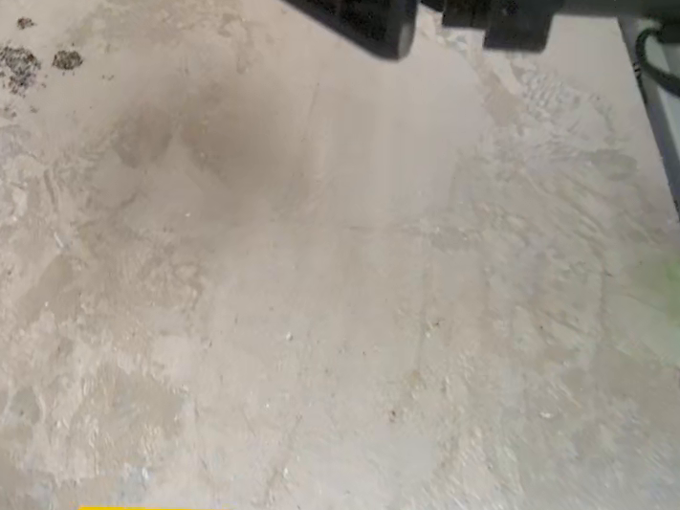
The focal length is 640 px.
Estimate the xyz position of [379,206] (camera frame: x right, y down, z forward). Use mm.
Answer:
(15, -22, 338)

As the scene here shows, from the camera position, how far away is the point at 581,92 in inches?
16.80

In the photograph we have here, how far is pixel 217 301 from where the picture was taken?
282 millimetres

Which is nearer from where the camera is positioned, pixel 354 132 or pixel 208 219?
pixel 208 219

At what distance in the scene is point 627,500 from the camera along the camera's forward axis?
27.1cm

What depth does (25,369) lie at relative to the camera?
240 millimetres

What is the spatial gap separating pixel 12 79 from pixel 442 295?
26.0 centimetres

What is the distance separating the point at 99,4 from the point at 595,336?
33.3 cm

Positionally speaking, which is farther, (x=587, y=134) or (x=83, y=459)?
(x=587, y=134)

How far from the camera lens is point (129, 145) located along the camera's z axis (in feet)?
1.081

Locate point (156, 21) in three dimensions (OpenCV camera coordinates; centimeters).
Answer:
(-11.9, -14.1, 40.2)

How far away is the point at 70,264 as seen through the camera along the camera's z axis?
0.276m

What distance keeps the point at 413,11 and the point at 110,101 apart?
0.238 meters

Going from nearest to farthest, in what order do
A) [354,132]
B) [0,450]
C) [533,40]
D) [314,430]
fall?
[533,40], [0,450], [314,430], [354,132]

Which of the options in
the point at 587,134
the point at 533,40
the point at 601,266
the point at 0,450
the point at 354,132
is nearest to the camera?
the point at 533,40

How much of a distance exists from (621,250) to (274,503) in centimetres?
20.7

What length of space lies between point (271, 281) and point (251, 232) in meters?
0.029

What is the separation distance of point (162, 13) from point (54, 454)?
284 mm

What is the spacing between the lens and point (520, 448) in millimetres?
274

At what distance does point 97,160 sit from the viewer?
0.320 m

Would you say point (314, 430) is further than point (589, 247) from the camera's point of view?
No

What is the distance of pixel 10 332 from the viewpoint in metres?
0.249

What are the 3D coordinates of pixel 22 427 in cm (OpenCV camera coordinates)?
(-12.2, 6.3, 22.6)
